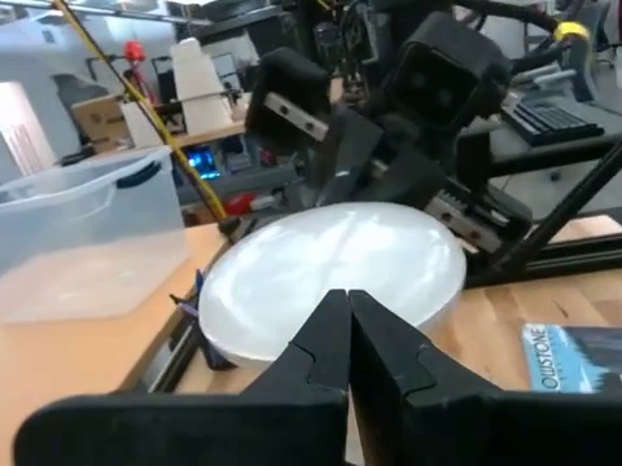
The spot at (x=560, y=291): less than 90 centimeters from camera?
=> Yes.
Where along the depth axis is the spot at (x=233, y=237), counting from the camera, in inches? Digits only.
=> 42.3
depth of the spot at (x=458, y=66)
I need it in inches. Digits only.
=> 9.0
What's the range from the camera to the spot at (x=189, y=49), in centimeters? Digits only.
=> 227.1
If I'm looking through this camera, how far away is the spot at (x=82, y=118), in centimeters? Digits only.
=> 253.1
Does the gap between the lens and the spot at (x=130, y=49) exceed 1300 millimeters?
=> Yes.
